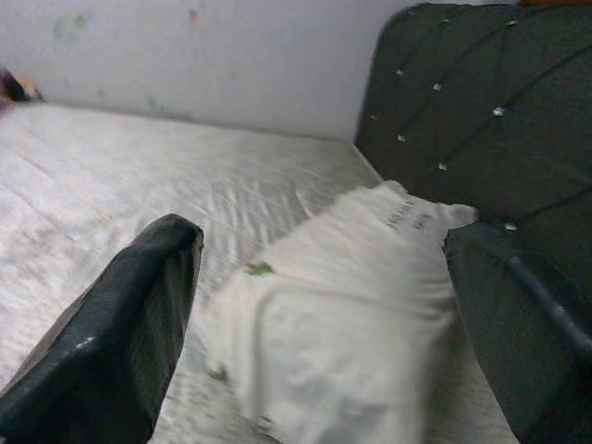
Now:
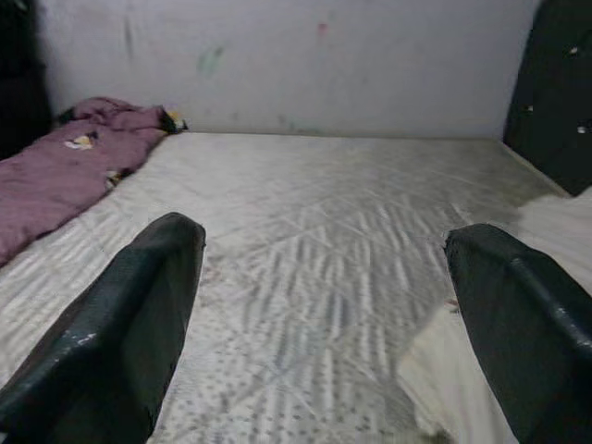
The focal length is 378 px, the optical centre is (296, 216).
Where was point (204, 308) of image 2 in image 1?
[21, 277]
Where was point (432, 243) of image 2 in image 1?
[267, 224]
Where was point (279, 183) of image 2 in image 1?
[135, 164]
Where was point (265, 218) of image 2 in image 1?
[111, 196]
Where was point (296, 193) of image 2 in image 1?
[150, 174]
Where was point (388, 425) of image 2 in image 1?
[185, 368]
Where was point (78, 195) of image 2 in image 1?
out of view
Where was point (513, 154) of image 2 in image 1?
[359, 155]
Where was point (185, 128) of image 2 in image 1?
[39, 99]
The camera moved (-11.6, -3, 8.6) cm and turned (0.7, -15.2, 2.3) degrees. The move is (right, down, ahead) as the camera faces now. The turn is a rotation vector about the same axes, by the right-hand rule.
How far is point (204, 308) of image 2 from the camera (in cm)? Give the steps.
In image 1: (21, 277)
Lens distortion: small
Without the rotation = (21, 277) rotated by (-0.7, 15.2, -2.3) degrees = (154, 281)
Shift in x = 154 - 204 = -50 px
Pixels from centre = 154 - 296 = -142 px
Depth = (focal length × move right - pixels from centre × move ahead) / shift = (378 × (-11.6) - (-142) × 8.6) / (-50) = (-4384.8 - (-1221.2)) / (-50) = -3163.6 / (-50) = 63.3 cm
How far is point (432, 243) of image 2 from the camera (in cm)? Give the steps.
In image 1: (267, 224)
Lens distortion: small
Without the rotation = (267, 224) rotated by (-0.7, 15.2, -2.3) degrees = (369, 228)
Shift in x = 369 - 432 = -63 px
Pixels from centre = 369 - 296 = 73 px
Depth = (focal length × move right - pixels from centre × move ahead) / shift = (378 × (-11.6) - 73 × 8.6) / (-63) = (-4384.8 - 627.8) / (-63) = -5012.6 / (-63) = 79.6 cm
